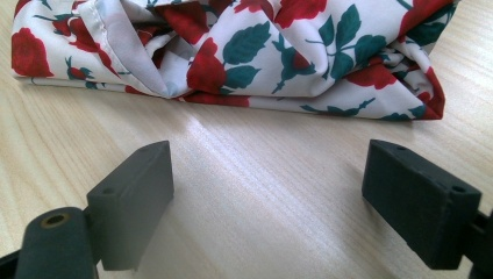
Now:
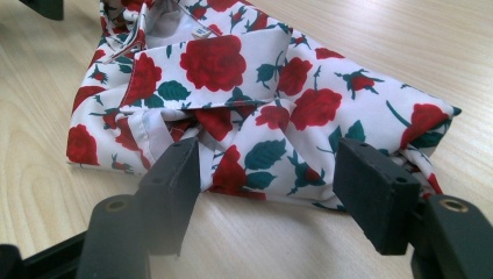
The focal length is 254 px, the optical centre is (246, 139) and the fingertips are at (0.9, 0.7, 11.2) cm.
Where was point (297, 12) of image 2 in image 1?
out of view
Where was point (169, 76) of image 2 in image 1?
out of view
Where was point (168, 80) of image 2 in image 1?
out of view
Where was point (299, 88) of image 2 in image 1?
out of view
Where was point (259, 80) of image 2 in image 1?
out of view
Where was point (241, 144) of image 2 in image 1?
[218, 35]
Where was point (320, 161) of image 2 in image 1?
[310, 53]
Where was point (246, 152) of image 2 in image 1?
[224, 43]
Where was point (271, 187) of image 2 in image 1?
[254, 84]
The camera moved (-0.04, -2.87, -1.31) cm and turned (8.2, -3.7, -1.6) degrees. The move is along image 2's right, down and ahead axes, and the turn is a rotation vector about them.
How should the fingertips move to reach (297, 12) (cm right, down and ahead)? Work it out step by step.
Same point in image 1: out of view, so can't triangulate
Depth by eye ~ 24.8 cm
Right of the camera = (x - centre x) * depth / focal length = (297 - 246) * 24.8 / 254 = 5.0 cm
Down from the camera = (y - centre y) * depth / focal length = (12 - 139) * 24.8 / 254 = -12.4 cm
From the fingertips = (right, down, depth) - fingertips = (5.0, -12.4, 24.8) - (0.9, 0.7, 11.2) = (4.1, -13.1, 13.6) cm
Would the fingertips close on that exact spot? no
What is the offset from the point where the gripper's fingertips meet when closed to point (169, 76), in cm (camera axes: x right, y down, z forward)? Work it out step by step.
Same point in image 1: out of view, so can't triangulate
Depth by eye ~ 13.6 cm
Right of the camera = (x - centre x) * depth / focal length = (169 - 246) * 13.6 / 254 = -4.1 cm
Down from the camera = (y - centre y) * depth / focal length = (76 - 139) * 13.6 / 254 = -3.4 cm
From the fingertips = (right, down, depth) - fingertips = (-4.1, -3.4, 13.6) - (0.9, 0.7, 11.2) = (-5.0, -4.1, 2.4) cm
Would the fingertips close on that exact spot? no
